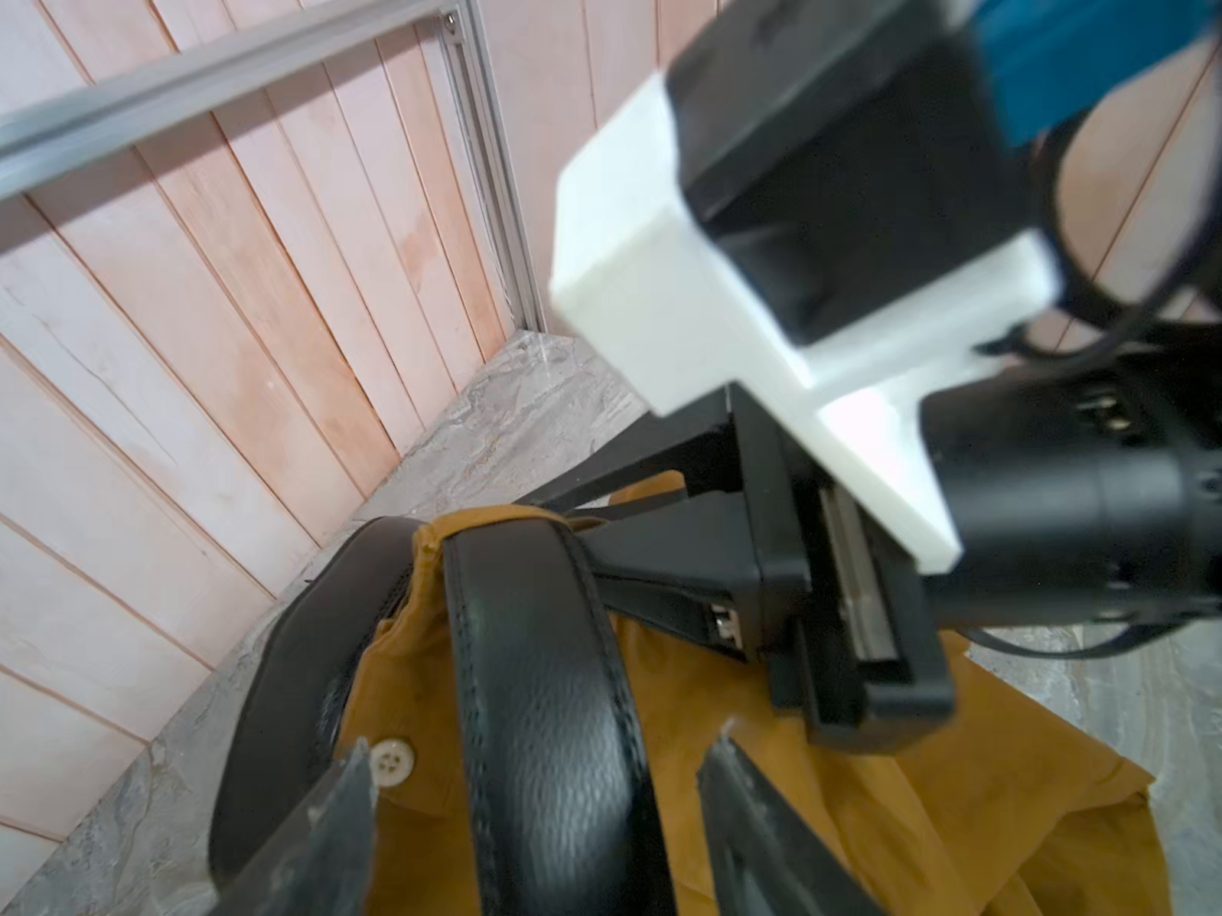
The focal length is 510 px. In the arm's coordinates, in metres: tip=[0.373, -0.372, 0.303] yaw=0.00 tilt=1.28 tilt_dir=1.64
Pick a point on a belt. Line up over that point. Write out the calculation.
Belt: pixel (535, 637)
Going straight down, the gripper lands at: (539, 760)
Error right in the image ~ 0.000 m
Error up in the image ~ 0.020 m
Image right, in the arm's axes = (cos(yaw), sin(yaw)) = (cos(0.00), sin(0.00)) = (1.000, 0.000)
Image up, in the arm's axes = (-sin(yaw), cos(yaw)) = (0.000, 1.000)
Move = error right * image right + error up * image up = 0.000 * (1.000, 0.000) + 0.020 * (0.000, 1.000) = (0.000, 0.020) m
Goal = tip + move = (0.373, -0.372) + (0.000, 0.020) = (0.373, -0.352) m
Distance to move = sqrt(0.000**2 + 0.020**2) = 0.02000 m
Already lined up (within 0.02 m)? 0.02000 >= 0.02, so no
